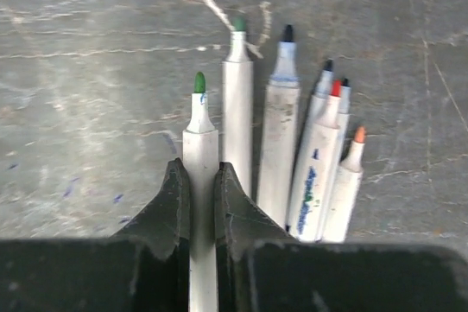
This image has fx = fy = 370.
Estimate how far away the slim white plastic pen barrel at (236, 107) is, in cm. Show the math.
Real size ≈ 1.3 cm
Opposite edges: (223, 107), (252, 107)
Apparent size = 252 − 223 = 29 px
Distance from the camera = focal length × real size / apparent size = 370 × 1.3 / 29 = 16.6 cm
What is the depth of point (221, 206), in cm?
9.8
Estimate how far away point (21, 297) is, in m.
0.03
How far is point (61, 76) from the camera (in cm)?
18.3
